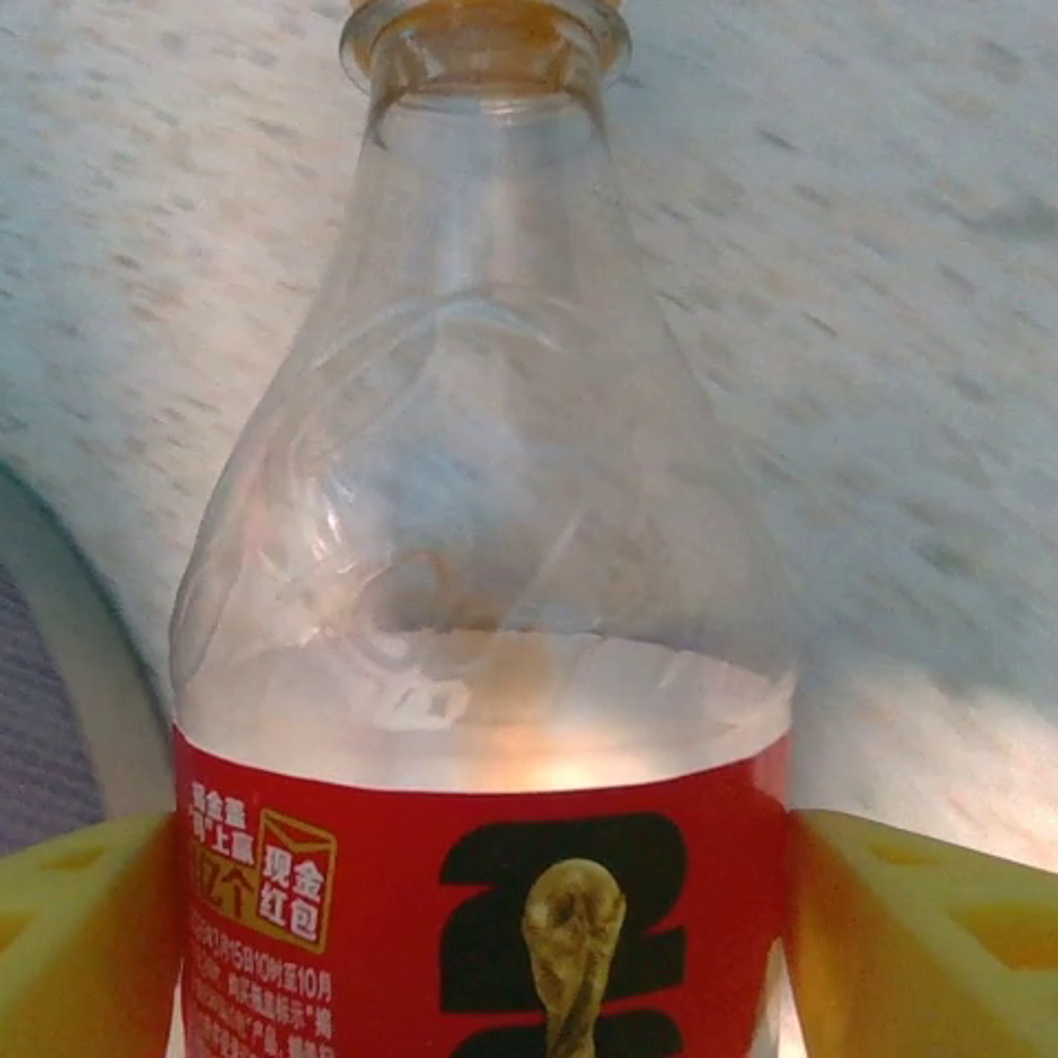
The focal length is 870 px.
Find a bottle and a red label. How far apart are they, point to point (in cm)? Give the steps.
Bottle: at (483, 660), depth ≈ 7.6 cm
Red label: at (371, 924), depth ≈ 7.0 cm
Difference across the image ≈ 2.3 cm
Depth difference = 7.6 - 7.0 = 0.6 cm
Distance = √(difference across the image² + depth difference²) = √(2.3² + 0.6²) = 2.4 cm
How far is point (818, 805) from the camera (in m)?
0.123
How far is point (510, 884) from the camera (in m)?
0.069
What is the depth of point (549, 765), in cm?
7.1
